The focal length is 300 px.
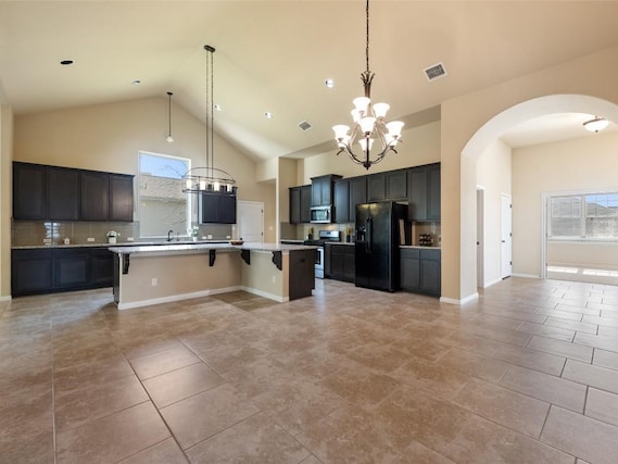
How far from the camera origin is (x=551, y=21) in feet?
10.4

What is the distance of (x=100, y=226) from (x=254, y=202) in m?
4.07

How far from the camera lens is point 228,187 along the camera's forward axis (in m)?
6.20

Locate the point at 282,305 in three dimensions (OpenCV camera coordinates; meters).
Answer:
(-0.41, 1.20, 4.81)

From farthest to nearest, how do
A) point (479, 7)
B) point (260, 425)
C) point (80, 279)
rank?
point (80, 279), point (479, 7), point (260, 425)

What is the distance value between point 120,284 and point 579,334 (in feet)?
20.7

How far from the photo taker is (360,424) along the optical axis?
1900mm

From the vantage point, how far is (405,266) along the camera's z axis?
5.73 metres

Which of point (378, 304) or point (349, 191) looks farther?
point (349, 191)

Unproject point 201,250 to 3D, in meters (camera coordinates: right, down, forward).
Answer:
(-1.94, 0.34, 5.46)

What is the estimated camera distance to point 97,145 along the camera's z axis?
6.75 m

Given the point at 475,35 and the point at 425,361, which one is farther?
the point at 475,35

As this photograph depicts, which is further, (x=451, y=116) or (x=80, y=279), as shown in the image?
(x=80, y=279)

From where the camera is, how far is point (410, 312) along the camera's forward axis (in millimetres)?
4404

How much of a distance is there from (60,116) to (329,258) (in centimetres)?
650

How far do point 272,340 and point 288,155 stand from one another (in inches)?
242

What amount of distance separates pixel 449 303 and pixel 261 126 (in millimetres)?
5820

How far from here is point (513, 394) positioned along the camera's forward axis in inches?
85.7

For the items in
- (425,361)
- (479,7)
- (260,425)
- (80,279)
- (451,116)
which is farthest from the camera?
(80,279)

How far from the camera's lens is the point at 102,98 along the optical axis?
6.35 m

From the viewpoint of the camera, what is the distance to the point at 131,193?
277 inches

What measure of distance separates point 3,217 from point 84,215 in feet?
3.96

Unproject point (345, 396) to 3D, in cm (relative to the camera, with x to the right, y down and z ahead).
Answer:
(29, 124, 223)
